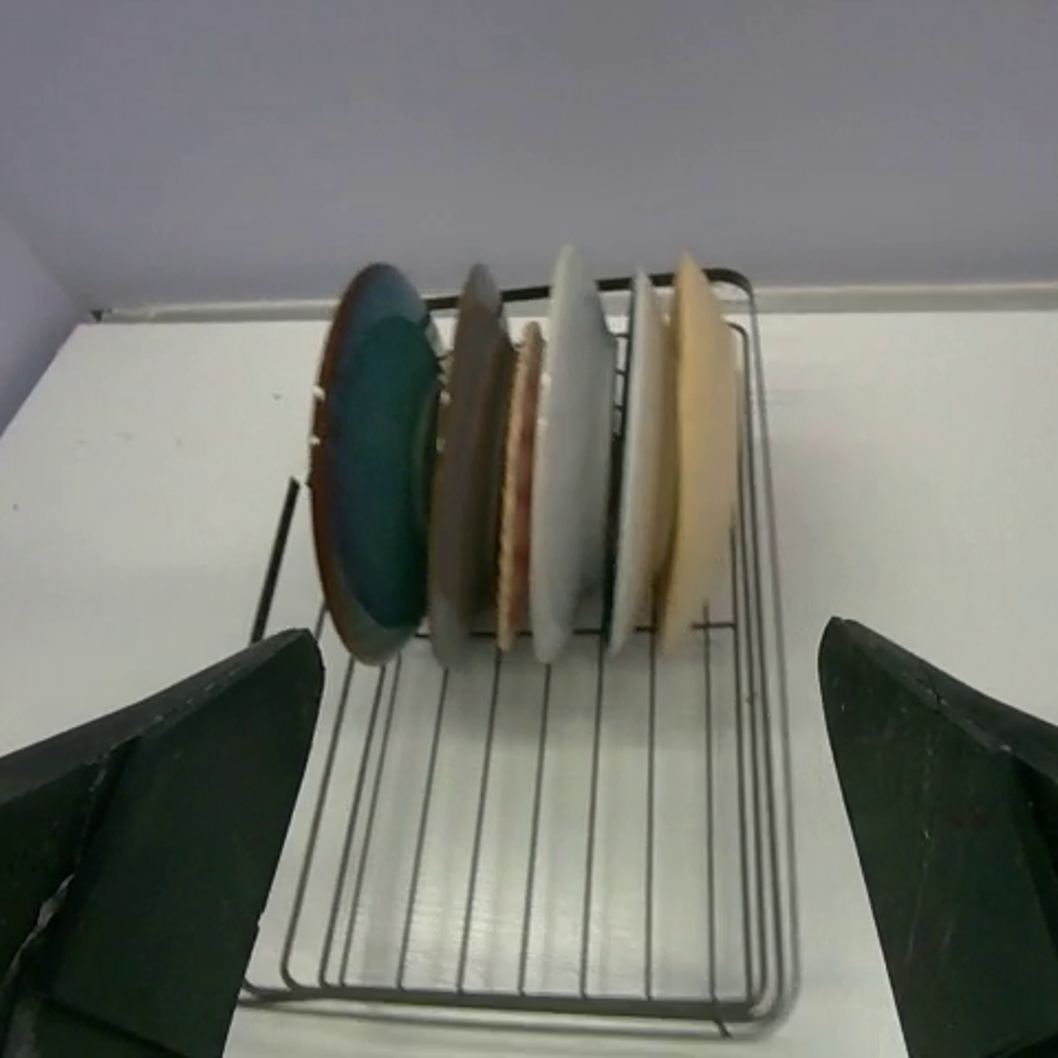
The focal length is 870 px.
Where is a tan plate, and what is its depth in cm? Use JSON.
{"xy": [710, 424], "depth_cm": 36.0}
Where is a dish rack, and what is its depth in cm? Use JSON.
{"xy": [534, 847], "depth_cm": 45.5}
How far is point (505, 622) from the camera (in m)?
0.40
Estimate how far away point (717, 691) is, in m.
0.49
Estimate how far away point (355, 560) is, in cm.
37.8
